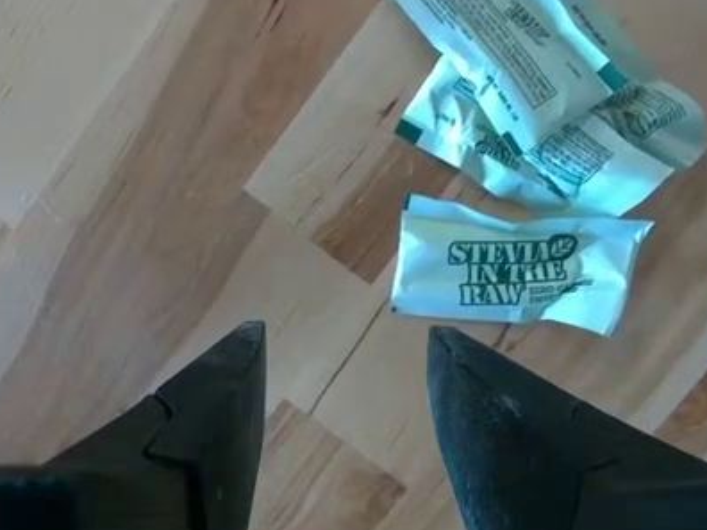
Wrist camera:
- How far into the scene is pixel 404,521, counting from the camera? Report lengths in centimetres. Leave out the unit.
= 16.7
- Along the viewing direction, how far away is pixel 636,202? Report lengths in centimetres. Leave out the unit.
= 14.5
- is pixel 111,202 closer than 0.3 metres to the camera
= yes
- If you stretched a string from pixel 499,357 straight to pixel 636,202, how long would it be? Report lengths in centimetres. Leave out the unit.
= 7.6
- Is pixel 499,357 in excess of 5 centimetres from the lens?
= yes
